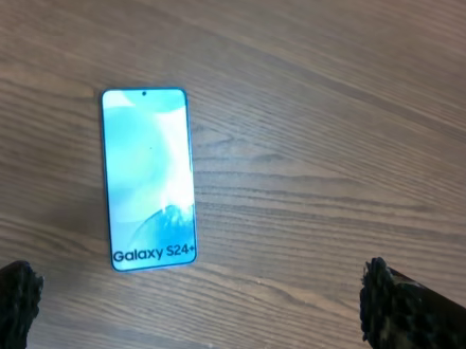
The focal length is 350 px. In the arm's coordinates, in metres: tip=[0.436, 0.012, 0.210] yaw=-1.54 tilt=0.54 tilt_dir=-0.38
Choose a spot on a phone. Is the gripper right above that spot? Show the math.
Phone: at (145, 115)
Spot straight below the gripper: (146, 205)
Gap right in the picture ≈ -0.002 m
Gap up in the picture ≈ 0.079 m
Picture right, in the arm's axes = (cos(yaw), sin(yaw)) = (cos(-1.54), sin(-1.54)) = (0.031, -1.000)
Picture up, in the arm's axes = (-sin(yaw), cos(yaw)) = (1.000, 0.031)
Move = gap right × picture right + gap up × picture up = -0.002 × (0.031, -1.000) + 0.079 × (1.000, 0.031) = (0.079, 0.004) m
New position = tip + move = (0.436, 0.012) + (0.079, 0.004) = (0.515, 0.016) m
Length of the move = √(0.079² + 0.004²) = 0.079 m
Lined up (within 0.02 m)? 0.079 ≥ 0.02, so no
